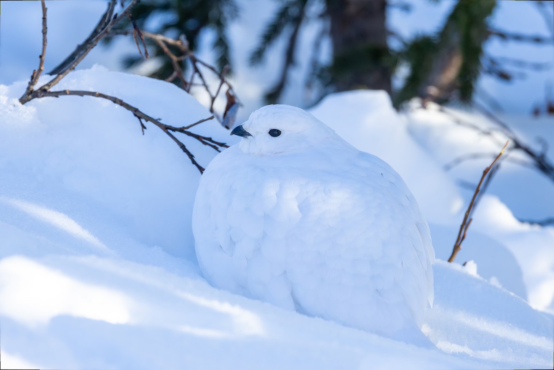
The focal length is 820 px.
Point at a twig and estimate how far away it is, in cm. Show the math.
Position in the image: (141, 116)
Endpoints: (33, 91), (226, 146)
Apparent span = sqrt((226 - 33)^2 + (146 - 91)^2) = 201 px
Physical span ≈ 15.0 cm
Depth = focal length * physical span / apparent span = 820 * 15.0 / 201 = 61.2 cm
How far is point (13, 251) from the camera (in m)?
0.469
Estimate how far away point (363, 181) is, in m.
0.567
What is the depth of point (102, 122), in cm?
63.3
